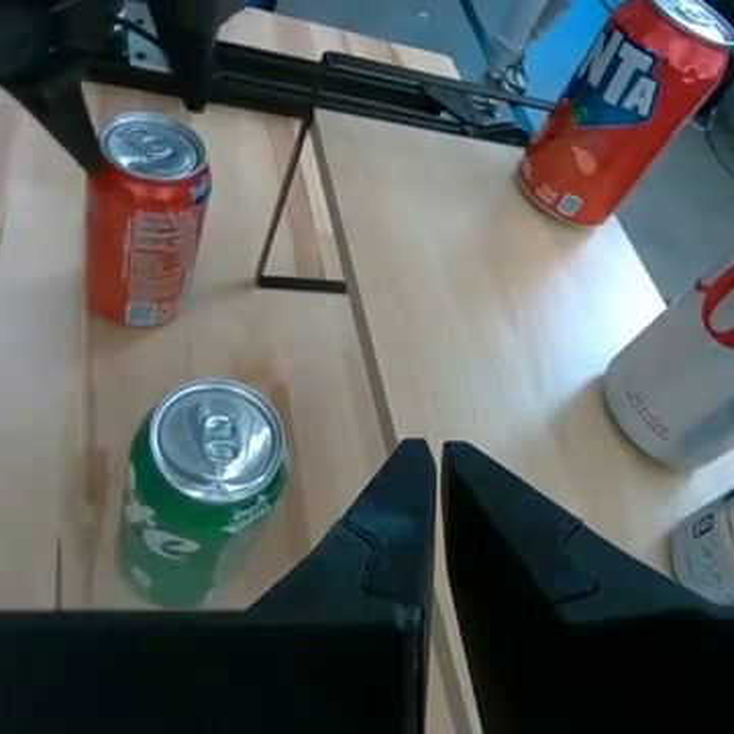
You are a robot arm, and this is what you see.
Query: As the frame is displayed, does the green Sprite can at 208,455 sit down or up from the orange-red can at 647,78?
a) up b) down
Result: b) down
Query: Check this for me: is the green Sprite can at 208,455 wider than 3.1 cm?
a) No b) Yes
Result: b) Yes
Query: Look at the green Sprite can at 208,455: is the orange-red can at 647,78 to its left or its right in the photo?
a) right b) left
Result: a) right
